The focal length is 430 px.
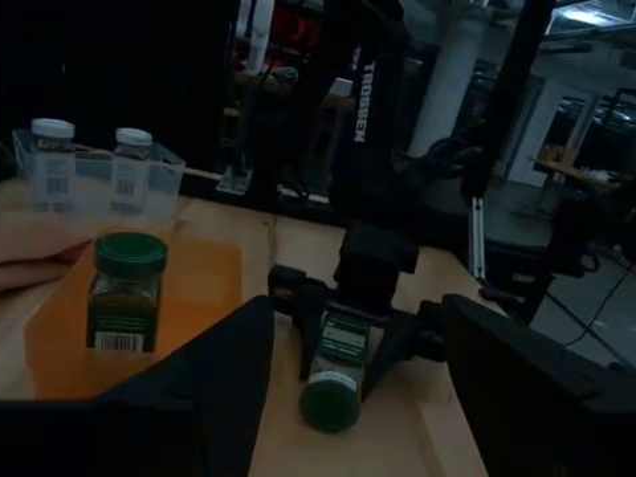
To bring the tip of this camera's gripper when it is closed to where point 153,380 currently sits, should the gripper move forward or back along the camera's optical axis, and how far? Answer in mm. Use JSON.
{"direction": "back", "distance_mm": 46}

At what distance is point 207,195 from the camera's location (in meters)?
0.776

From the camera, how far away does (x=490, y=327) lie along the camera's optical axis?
0.273 ft

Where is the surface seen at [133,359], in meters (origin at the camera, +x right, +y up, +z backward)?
(-0.129, -0.085, -0.299)

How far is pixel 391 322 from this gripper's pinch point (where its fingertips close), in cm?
28.1

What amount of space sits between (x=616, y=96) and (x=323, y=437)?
493.2 cm

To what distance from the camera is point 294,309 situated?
1.324 feet

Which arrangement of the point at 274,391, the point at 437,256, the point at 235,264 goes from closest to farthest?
the point at 274,391, the point at 235,264, the point at 437,256

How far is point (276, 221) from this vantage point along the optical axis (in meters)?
0.736

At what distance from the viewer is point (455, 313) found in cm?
9.7

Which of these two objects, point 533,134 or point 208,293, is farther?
point 533,134

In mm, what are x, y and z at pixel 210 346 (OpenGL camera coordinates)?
(-19, -19, -75)

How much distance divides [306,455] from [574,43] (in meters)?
4.995

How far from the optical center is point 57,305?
29.1cm

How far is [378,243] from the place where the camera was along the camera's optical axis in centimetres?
38.3

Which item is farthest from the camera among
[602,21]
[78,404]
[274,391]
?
[602,21]

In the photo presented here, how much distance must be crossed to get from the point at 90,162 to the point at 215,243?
10.48 inches

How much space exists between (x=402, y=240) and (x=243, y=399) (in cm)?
32.5

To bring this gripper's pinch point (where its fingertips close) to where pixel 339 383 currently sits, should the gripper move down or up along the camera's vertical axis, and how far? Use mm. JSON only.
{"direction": "down", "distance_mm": 85}

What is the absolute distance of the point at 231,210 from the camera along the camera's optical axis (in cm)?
74.7

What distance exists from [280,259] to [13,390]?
35.7 cm

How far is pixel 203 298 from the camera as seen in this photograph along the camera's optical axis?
431mm

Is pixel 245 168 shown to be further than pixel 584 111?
No

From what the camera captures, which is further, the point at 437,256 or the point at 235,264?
the point at 437,256

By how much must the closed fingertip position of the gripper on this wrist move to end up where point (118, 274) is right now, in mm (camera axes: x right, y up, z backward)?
(-138, -3, -164)

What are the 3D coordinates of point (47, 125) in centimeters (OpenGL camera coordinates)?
(-33.2, 13.9, -52.6)

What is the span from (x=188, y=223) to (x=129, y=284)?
1.265ft
